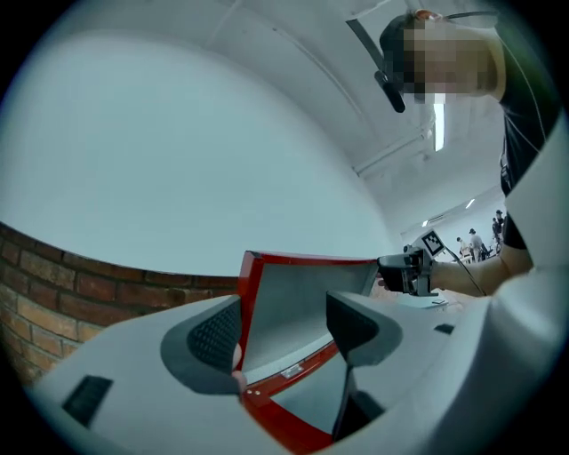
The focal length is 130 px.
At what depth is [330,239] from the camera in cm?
55.6

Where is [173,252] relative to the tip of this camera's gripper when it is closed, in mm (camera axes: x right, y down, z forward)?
(-195, -10, 78)

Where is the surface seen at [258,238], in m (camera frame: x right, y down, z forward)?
(-0.062, 0.027, 0.316)

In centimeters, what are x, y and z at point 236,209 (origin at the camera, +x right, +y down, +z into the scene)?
(-11.4, -4.3, 30.4)

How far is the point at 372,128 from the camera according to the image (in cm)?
151.4

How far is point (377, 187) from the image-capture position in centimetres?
275.2

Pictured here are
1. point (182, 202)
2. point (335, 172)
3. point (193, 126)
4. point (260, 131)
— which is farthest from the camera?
point (335, 172)

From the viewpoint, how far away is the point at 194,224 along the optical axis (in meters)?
0.23

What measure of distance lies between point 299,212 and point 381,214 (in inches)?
108.99

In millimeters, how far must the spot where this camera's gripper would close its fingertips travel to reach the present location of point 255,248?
205

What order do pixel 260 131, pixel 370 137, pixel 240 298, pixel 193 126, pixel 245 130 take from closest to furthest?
pixel 240 298
pixel 193 126
pixel 245 130
pixel 260 131
pixel 370 137

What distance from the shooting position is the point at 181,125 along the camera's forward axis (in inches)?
10.30

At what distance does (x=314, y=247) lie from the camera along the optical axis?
1.491ft

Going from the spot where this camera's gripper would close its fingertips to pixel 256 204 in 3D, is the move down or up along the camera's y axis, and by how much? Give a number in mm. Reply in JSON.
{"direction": "up", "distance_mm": 114}

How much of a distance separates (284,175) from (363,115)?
6.119ft

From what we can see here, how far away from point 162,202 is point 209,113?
375 mm

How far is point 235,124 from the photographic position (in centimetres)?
40.8

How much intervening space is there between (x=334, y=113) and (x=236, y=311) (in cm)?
205.4

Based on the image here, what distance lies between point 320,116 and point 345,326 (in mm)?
1995

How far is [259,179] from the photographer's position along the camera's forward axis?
1.292 feet

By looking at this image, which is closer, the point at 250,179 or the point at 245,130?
the point at 250,179

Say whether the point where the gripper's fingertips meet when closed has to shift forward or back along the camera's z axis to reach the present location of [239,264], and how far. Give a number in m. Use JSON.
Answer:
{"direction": "forward", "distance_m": 0.152}

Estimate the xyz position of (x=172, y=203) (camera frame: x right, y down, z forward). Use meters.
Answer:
(-0.213, -0.047, 0.211)

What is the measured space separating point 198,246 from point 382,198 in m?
3.98

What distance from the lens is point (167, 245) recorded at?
0.608 ft

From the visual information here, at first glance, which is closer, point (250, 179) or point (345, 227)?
point (250, 179)

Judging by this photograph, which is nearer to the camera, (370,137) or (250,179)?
(250,179)
